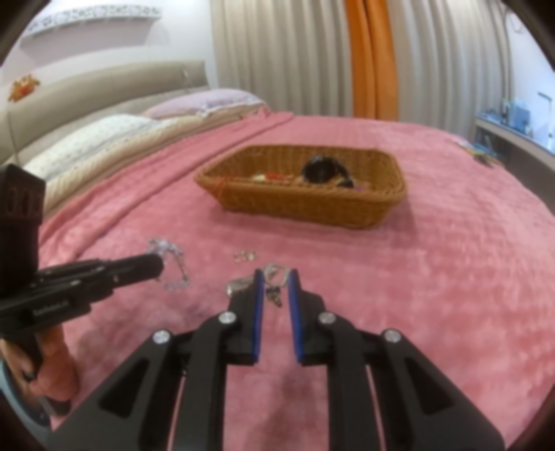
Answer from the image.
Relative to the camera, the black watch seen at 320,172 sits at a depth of 29 centimeters.
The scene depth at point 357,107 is 163 centimeters.
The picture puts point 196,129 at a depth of 79 centimeters.
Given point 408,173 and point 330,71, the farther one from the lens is point 330,71.
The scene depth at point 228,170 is 36 centimeters.
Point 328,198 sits 23 centimeters from the camera.
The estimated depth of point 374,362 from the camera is 6 centimeters.
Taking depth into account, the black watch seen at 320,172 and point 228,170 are 16 centimeters apart.
